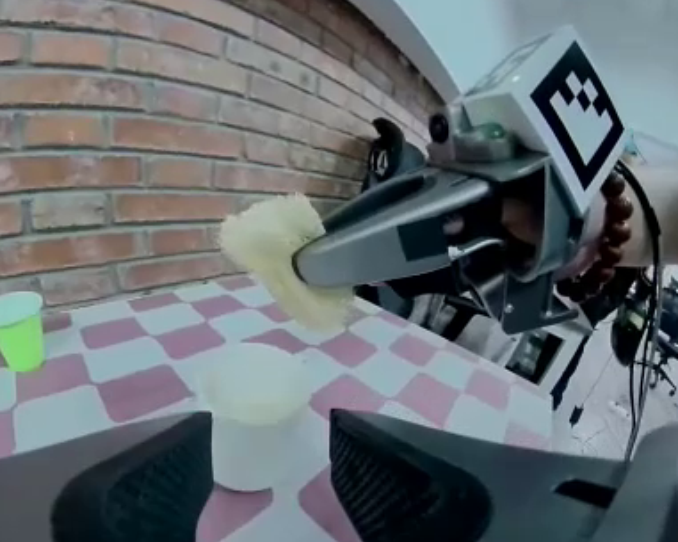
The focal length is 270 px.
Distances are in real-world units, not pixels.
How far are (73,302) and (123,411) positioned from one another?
0.252 metres

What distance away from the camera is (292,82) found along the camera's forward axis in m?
0.523

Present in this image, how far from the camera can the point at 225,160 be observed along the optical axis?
1.507ft

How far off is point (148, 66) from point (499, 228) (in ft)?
1.615

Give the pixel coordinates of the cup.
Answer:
[251, 409]

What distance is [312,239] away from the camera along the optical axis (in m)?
0.149

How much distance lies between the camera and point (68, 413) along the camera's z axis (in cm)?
15.8

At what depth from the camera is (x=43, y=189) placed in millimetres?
226

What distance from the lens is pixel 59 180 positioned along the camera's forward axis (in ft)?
0.792

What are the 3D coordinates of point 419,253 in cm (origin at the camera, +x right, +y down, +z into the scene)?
(3.8, -0.8, 13.0)

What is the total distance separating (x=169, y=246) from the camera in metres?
0.418

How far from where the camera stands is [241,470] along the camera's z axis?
6.08 inches

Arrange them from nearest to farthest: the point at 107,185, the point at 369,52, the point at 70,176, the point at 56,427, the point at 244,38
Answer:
the point at 56,427, the point at 70,176, the point at 107,185, the point at 244,38, the point at 369,52

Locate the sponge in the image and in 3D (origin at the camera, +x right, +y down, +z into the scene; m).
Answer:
(282, 249), at (-0.031, -0.012, 0.146)

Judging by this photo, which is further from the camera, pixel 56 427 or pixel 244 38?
pixel 244 38

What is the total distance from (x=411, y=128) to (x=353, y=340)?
94.2 cm

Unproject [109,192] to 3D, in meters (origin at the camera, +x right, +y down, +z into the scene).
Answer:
(-0.339, -0.126, 0.308)

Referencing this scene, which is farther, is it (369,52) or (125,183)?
(369,52)

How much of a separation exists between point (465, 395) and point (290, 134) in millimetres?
599
